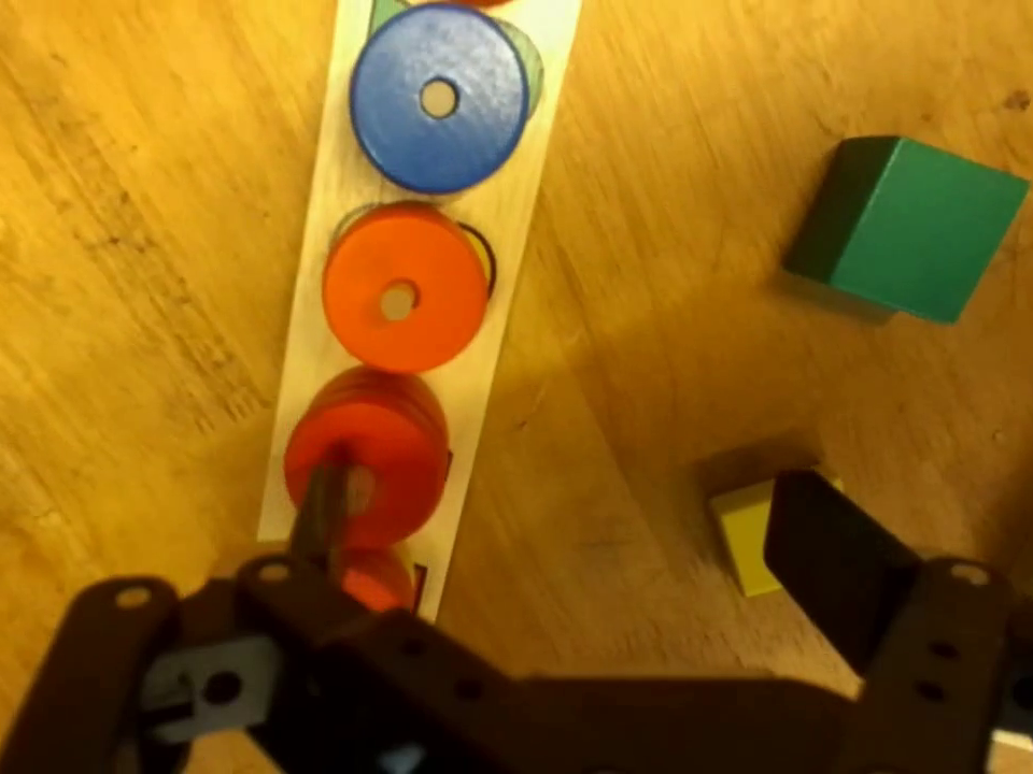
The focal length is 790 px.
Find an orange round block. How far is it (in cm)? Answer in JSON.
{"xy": [402, 272], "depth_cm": 17.1}
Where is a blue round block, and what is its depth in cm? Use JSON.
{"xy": [440, 44], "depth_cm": 15.6}
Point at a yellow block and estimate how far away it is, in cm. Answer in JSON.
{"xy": [741, 506], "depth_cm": 20.9}
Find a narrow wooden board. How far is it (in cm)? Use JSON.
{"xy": [493, 205], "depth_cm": 18.5}
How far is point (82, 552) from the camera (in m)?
0.23
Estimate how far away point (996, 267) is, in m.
0.20
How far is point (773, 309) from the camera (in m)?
0.20
